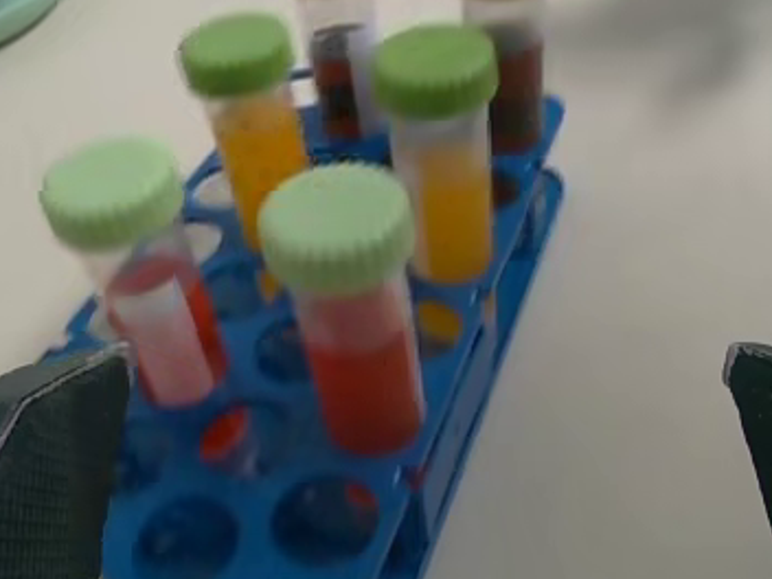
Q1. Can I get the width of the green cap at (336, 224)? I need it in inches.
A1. 1.3 in

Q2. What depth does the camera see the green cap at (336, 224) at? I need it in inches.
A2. 7.3 in

